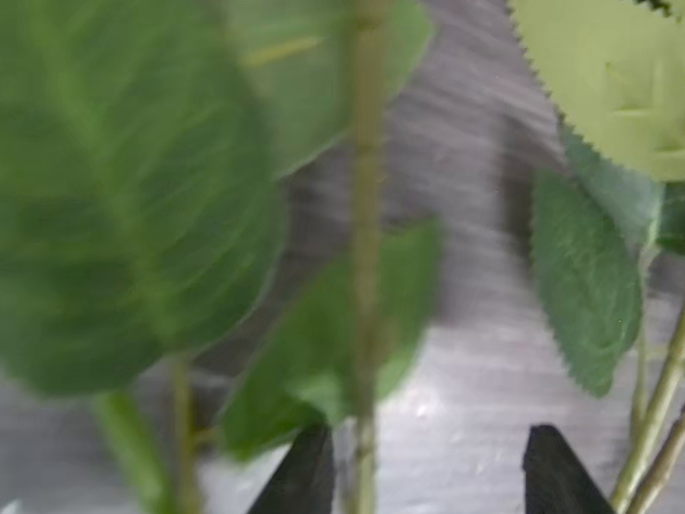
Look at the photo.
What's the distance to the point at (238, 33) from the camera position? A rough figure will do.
around 70 mm
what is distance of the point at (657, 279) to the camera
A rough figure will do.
around 127 mm
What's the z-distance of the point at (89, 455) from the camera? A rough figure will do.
around 101 mm
